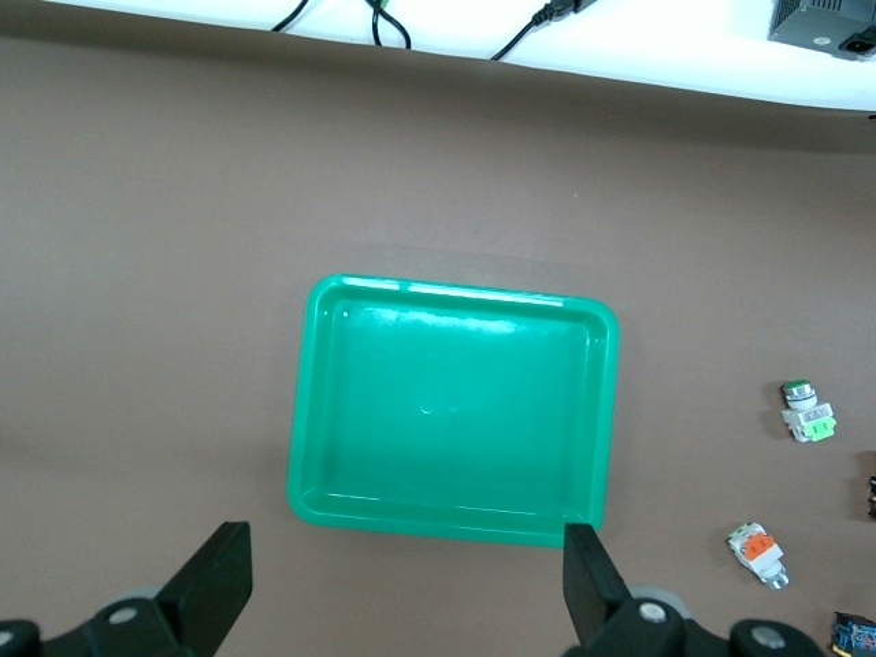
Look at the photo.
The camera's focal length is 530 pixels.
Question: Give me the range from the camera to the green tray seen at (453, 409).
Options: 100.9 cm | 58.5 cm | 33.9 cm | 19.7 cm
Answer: 58.5 cm

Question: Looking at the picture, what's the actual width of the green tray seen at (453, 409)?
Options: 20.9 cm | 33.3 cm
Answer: 33.3 cm

